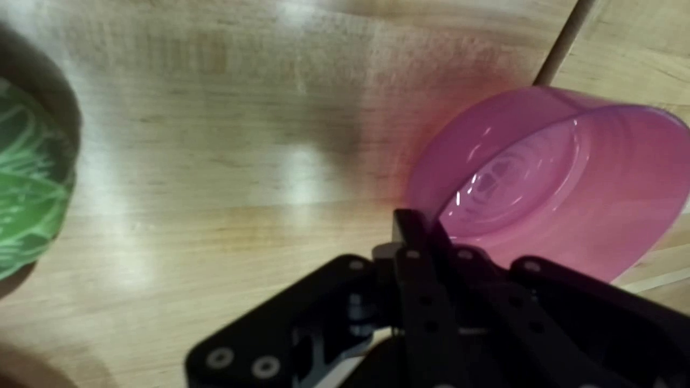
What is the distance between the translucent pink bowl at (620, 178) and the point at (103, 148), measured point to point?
0.22m
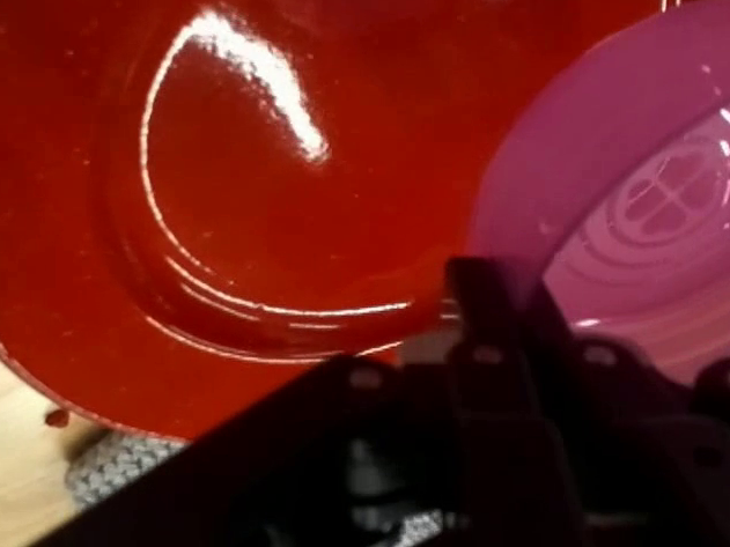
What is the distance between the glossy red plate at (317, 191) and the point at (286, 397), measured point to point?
0.14m
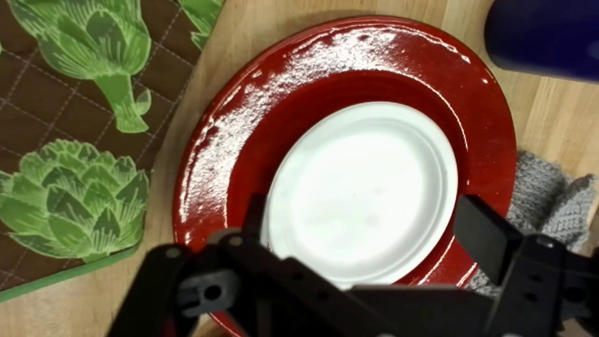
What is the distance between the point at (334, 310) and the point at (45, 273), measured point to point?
0.19m
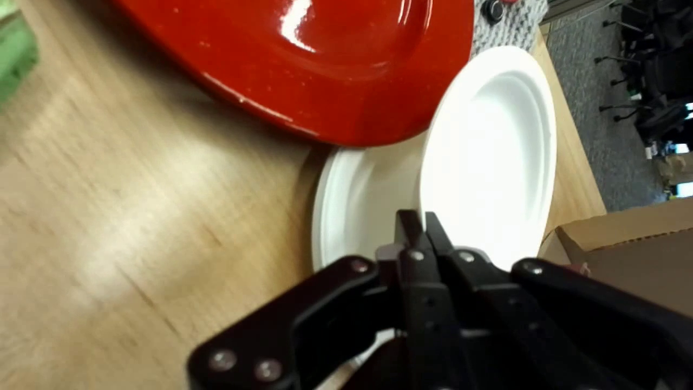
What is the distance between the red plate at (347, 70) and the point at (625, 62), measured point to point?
4.52m
